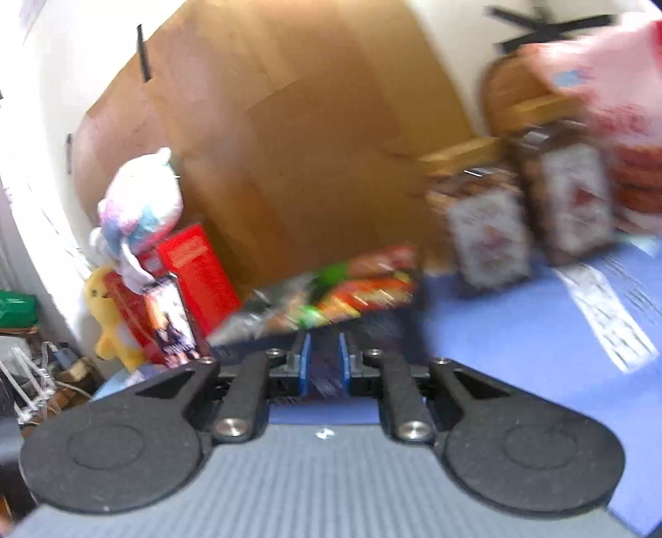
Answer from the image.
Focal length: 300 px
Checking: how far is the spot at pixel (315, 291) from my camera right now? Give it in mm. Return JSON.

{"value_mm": 322}

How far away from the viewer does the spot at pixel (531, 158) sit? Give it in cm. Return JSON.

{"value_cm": 22.9}

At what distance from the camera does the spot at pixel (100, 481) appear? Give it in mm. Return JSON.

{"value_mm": 33}

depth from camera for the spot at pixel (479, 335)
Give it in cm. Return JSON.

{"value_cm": 23.5}

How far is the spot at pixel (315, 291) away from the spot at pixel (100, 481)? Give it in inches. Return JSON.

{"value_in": 11.5}

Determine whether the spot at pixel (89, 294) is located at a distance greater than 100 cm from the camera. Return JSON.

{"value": false}

